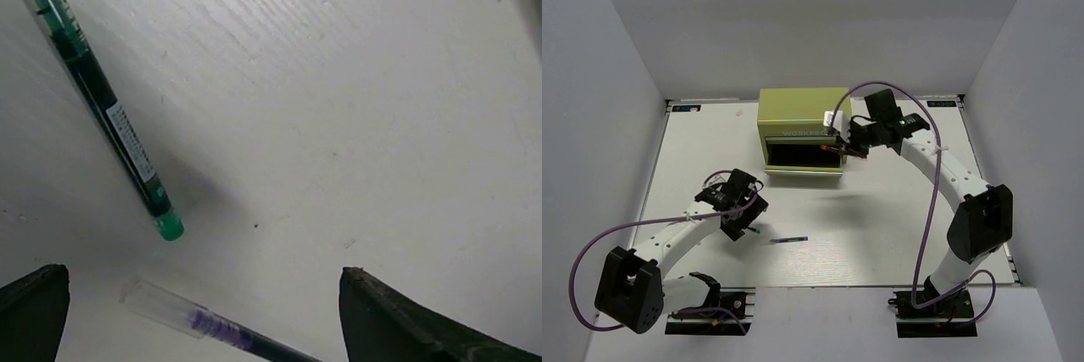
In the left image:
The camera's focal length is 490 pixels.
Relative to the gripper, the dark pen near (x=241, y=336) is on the right.
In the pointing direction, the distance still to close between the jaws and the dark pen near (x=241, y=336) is 24 millimetres.
